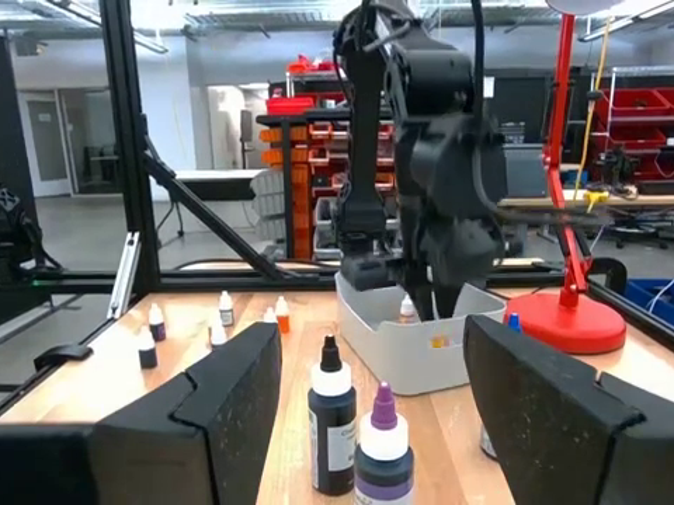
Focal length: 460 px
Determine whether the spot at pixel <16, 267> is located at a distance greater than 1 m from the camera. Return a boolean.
false
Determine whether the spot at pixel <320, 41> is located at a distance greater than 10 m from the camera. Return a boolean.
false
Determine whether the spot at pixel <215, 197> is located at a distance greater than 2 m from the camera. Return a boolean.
true
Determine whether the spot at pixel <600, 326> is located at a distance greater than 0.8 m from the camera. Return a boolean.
false
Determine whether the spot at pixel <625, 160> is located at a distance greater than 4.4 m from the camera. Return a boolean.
false
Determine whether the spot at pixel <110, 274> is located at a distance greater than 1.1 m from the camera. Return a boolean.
false
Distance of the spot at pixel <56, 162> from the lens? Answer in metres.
approximately 4.96 m
